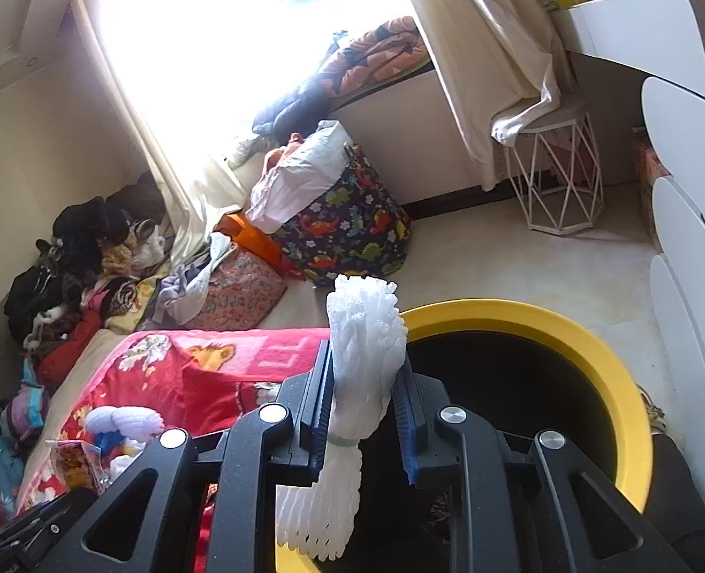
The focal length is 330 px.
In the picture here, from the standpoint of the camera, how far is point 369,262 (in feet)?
4.210

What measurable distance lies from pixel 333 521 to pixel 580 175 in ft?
4.038

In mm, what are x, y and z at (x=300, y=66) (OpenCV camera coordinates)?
(-274, -1108, 1383)

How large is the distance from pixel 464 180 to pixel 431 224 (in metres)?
0.256

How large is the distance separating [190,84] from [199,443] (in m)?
2.167

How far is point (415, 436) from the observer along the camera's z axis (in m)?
0.075

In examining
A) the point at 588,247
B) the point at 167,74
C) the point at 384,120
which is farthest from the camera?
the point at 167,74

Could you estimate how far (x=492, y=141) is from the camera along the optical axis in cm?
100.0

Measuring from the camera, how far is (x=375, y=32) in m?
1.029

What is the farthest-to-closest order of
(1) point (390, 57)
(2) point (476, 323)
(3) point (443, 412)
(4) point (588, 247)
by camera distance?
1. (1) point (390, 57)
2. (4) point (588, 247)
3. (2) point (476, 323)
4. (3) point (443, 412)

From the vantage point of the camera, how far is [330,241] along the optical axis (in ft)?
3.995

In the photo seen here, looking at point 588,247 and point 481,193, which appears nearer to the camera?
point 588,247

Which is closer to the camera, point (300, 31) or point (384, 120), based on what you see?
point (384, 120)

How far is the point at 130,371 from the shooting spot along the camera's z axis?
22.72 inches

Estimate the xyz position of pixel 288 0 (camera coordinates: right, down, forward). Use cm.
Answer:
(-43.4, -183.5, 149.0)

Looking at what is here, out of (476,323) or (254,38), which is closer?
(476,323)

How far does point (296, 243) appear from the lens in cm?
126.8

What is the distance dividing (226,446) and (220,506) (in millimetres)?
19

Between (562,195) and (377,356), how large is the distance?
4.260ft

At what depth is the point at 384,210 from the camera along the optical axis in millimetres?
1269

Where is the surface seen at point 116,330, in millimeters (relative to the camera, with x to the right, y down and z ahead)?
(-1258, 250, 1412)

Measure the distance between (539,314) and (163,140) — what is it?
190.9 cm

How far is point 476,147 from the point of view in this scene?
102.8 centimetres
